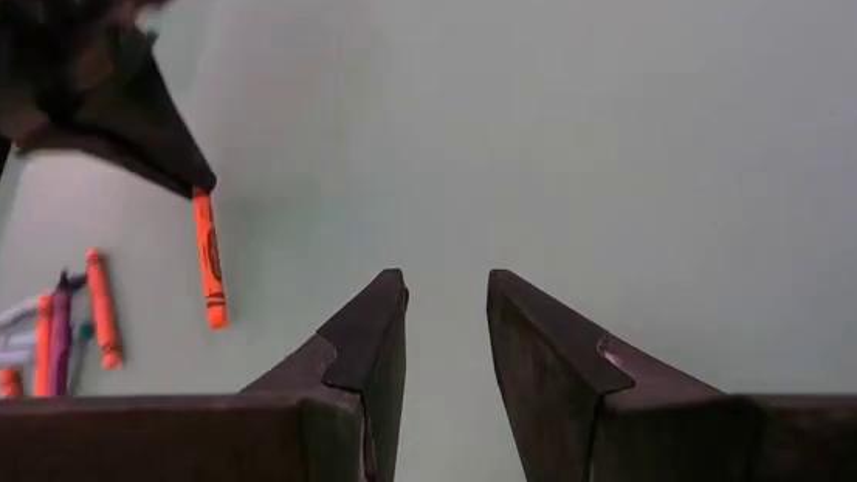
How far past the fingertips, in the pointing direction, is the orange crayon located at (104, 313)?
14 cm.
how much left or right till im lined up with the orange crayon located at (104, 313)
Left by 17 cm.
